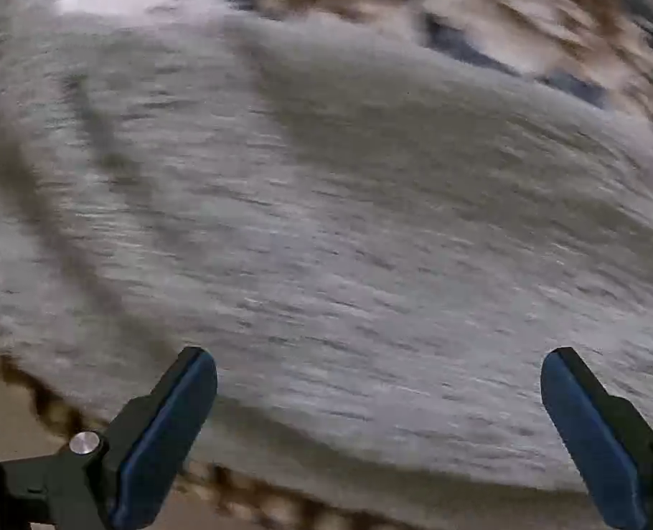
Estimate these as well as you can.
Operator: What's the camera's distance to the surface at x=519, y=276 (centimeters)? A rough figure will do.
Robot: roughly 21 centimeters
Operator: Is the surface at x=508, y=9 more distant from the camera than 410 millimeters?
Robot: no
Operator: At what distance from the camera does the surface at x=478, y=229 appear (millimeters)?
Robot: roughly 216 millimeters
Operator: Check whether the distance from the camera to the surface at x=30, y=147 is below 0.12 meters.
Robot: no
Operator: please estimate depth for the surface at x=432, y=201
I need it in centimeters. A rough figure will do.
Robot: roughly 22 centimeters
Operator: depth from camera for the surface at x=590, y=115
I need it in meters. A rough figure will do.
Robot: roughly 0.24 meters
